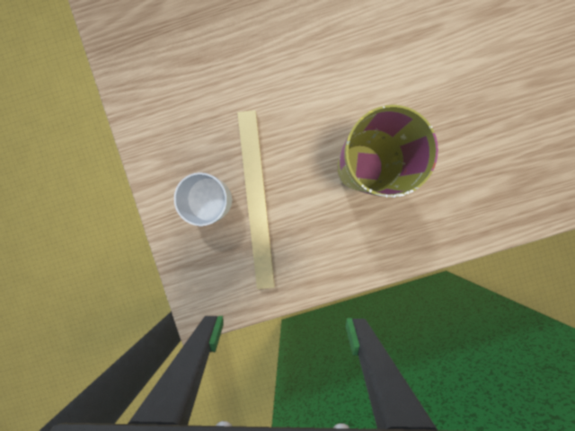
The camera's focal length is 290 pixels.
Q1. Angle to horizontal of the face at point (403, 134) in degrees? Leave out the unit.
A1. 85

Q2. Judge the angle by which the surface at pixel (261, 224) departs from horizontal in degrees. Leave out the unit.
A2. 1

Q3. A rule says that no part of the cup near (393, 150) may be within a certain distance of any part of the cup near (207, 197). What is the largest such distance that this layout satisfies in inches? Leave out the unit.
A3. 5

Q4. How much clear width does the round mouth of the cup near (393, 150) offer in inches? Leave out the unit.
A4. 3

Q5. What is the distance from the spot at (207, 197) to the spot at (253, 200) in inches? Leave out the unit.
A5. 2

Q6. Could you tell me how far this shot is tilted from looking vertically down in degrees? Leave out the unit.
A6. 3

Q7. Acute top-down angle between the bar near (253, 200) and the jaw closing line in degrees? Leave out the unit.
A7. 83

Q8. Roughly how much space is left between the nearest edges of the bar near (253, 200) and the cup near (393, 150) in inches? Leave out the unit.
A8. 4

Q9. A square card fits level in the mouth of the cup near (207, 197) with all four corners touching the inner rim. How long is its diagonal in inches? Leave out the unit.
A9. 2

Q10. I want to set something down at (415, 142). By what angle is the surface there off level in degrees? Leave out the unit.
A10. 86

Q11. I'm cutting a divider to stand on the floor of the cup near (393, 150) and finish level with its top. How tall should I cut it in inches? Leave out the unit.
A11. 5

